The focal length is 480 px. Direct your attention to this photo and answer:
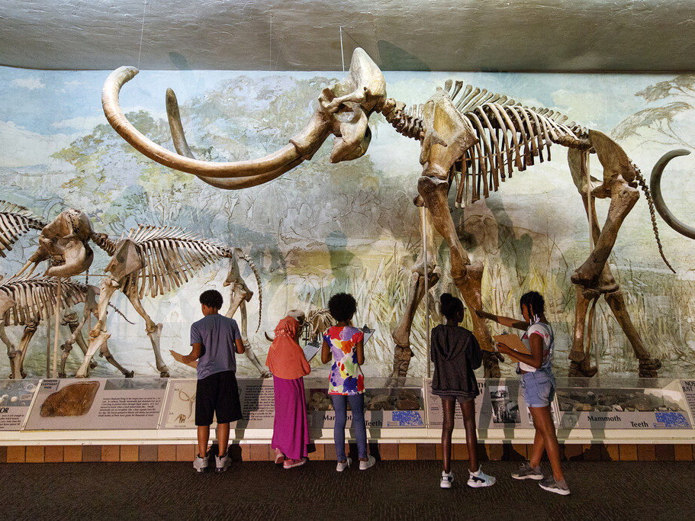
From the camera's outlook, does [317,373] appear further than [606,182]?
Yes

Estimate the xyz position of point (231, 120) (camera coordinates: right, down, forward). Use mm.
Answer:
(-1811, -2198, 7534)

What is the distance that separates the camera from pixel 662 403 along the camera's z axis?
381 centimetres

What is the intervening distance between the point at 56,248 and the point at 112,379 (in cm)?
184

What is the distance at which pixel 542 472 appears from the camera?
3.47m

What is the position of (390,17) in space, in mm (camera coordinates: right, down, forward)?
(556, -3134, 6145)

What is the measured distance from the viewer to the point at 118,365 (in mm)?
6624

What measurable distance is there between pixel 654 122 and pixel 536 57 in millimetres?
2039

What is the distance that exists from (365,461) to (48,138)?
730 centimetres

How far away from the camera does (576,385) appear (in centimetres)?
391

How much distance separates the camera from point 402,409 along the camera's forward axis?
12.8ft

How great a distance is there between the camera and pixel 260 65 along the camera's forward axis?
7389 millimetres

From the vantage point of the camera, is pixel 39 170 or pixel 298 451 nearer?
pixel 298 451

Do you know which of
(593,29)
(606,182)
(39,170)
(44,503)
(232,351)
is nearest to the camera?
(44,503)

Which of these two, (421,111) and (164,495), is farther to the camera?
(421,111)

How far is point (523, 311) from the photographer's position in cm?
329

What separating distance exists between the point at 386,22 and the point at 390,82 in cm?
114

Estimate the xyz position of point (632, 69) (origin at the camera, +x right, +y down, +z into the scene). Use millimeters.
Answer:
(4330, -2892, 7090)

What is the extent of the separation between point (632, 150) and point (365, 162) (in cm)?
399

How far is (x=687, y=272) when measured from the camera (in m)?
6.68

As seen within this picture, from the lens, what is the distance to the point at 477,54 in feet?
22.5

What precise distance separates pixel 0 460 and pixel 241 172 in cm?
314

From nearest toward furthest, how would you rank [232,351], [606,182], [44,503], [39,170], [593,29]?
[44,503] → [232,351] → [606,182] → [593,29] → [39,170]
